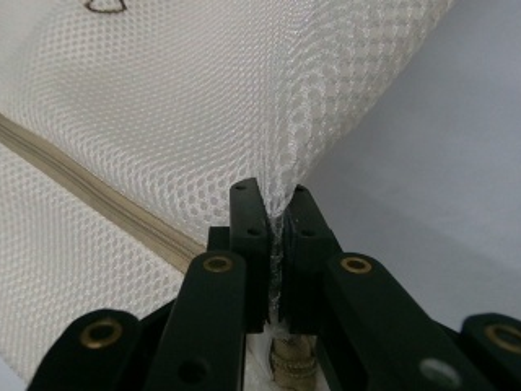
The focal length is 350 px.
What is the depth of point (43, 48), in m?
0.20
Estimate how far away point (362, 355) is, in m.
0.06
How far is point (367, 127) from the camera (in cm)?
15.4
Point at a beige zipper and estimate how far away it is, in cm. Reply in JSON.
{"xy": [165, 240], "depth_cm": 13.6}
